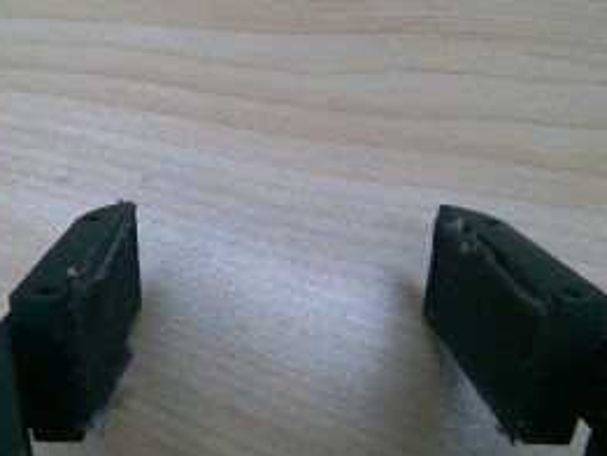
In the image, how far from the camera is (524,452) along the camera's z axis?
9.8 cm

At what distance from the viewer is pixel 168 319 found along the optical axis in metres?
0.102

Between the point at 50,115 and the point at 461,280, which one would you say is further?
the point at 50,115

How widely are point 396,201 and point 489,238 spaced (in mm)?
43

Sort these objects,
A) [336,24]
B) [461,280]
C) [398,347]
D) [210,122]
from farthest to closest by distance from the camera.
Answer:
[336,24] → [210,122] → [398,347] → [461,280]

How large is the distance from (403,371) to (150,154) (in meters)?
0.076

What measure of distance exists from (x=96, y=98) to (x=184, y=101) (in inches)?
0.92

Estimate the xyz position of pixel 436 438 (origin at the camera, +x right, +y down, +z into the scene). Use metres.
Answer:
(0.024, 0.039, 0.098)

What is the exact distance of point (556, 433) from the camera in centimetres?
7.3

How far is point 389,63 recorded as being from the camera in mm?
143

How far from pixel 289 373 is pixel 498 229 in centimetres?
4.7

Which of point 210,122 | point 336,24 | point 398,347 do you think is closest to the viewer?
point 398,347

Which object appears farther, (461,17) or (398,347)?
(461,17)

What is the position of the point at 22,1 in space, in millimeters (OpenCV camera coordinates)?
(-85, -69, 142)

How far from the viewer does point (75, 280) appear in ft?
0.212

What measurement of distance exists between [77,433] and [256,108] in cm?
9.0

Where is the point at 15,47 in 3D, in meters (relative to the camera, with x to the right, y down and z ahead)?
(-0.081, -0.051, 0.133)

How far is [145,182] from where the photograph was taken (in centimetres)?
11.7

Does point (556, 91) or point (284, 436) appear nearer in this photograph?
point (284, 436)

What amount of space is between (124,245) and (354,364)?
0.051 meters

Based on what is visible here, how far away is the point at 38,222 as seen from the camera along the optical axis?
109 mm

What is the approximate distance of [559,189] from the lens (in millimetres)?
129

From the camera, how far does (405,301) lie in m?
0.110
